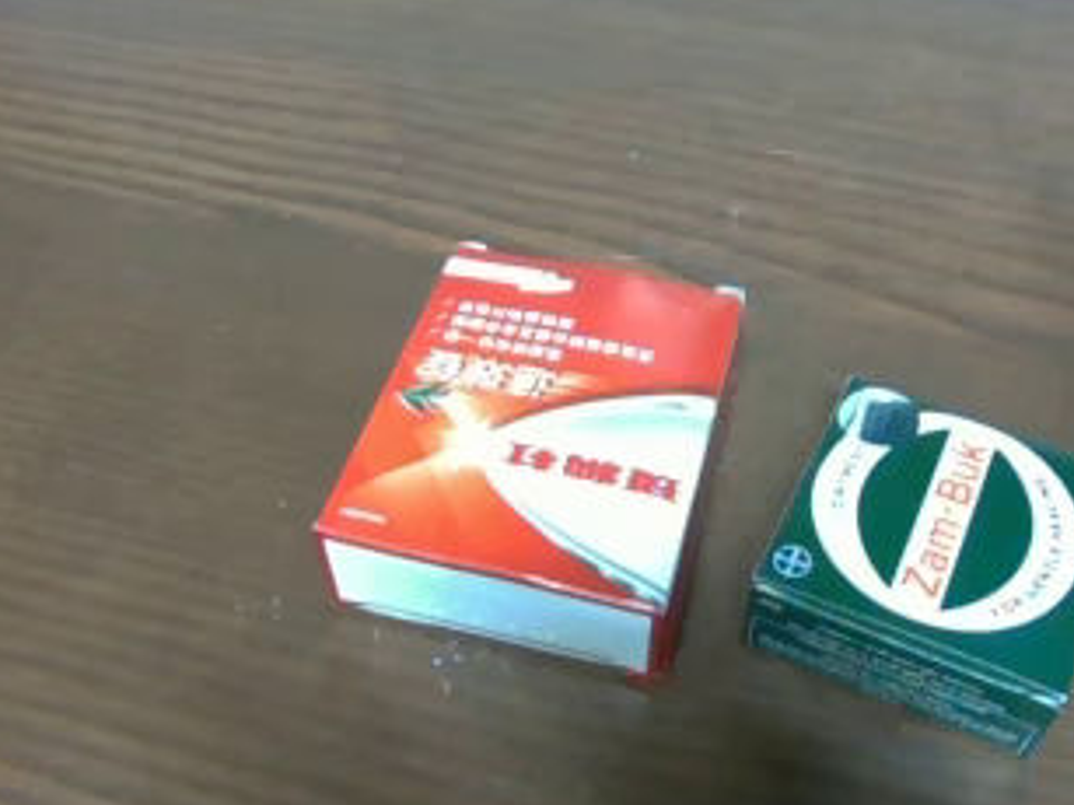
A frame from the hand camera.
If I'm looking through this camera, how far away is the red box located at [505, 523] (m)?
around 0.223 m
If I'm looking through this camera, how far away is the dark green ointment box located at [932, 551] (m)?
around 0.227 m
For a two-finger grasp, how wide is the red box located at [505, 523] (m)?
around 0.070 m
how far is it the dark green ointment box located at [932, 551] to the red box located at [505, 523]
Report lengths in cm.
around 8.5 cm
